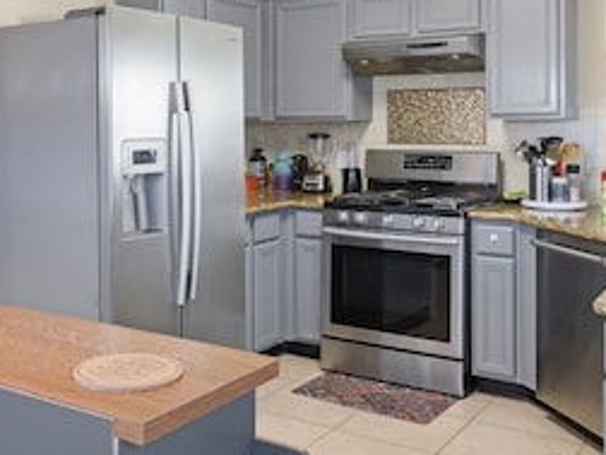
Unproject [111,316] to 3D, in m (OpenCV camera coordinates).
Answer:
(-0.74, 0.34, 2.97)

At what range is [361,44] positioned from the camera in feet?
15.1

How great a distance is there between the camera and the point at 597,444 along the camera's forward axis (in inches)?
143

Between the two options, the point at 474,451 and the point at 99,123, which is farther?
the point at 474,451

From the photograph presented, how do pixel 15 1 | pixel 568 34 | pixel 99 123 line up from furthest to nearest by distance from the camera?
pixel 568 34 > pixel 15 1 > pixel 99 123

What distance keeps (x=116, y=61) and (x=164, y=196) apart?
2.00 feet

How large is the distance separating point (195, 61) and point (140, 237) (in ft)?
2.67

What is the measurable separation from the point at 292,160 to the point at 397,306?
1422mm

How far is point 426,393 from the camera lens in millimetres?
4235

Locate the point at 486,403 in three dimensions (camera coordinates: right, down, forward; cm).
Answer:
(88, 85, 416)

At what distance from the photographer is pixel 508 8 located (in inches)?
166

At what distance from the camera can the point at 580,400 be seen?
3663 mm

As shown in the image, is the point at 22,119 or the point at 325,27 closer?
the point at 22,119

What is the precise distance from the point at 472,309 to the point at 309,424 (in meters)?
1.05

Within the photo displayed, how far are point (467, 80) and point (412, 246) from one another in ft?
3.88

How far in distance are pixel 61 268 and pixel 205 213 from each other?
0.69m

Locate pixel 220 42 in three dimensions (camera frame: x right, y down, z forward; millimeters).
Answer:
(-379, -842, 3444)

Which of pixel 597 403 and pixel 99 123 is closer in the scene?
pixel 99 123

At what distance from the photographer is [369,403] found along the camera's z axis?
4.06 meters

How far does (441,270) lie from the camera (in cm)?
412

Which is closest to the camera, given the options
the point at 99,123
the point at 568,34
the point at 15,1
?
the point at 99,123

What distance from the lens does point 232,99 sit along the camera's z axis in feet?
11.7

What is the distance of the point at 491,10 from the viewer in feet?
13.9
